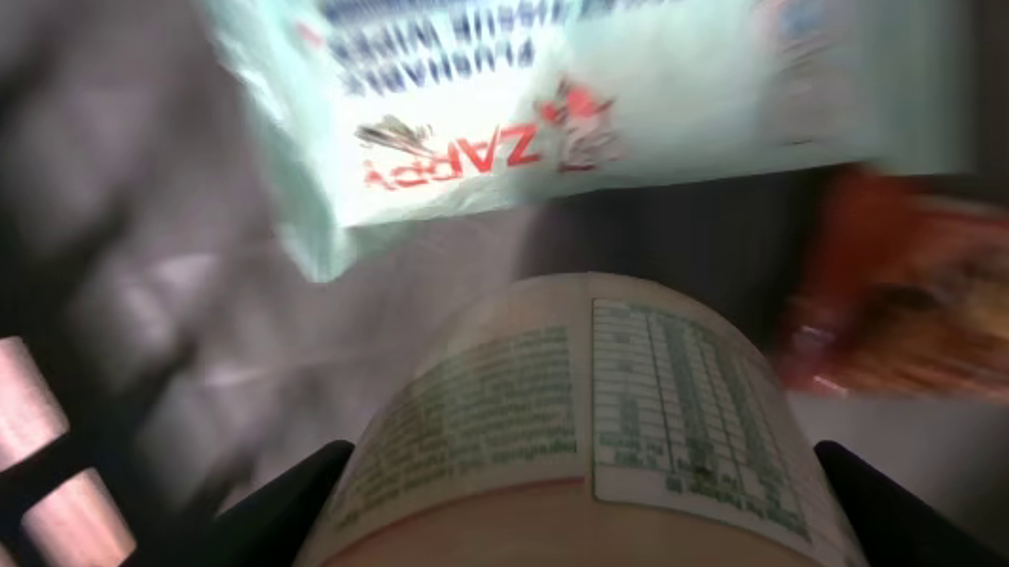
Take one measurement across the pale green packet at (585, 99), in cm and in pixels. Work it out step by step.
True span ~ 14.1 cm
Endpoints: (249, 99), (958, 99)
Apparent span = 958 - 249 = 709 px
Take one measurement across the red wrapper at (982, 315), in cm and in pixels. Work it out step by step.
True span ~ 4.1 cm
Endpoints: (977, 395), (991, 209)
Apparent span = sqrt((991 - 977)**2 + (395 - 209)**2) = 187 px
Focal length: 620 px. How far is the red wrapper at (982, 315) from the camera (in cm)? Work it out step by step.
Depth = focal length * true span / apparent span = 620 * 4.1 / 187 = 13.6 cm
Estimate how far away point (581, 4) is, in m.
0.10
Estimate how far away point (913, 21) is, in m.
0.11
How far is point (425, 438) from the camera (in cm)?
7.0
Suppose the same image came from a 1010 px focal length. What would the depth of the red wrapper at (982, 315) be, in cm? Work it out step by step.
Depth = focal length * true span / apparent span = 1010 * 4.1 / 187 = 22.1 cm
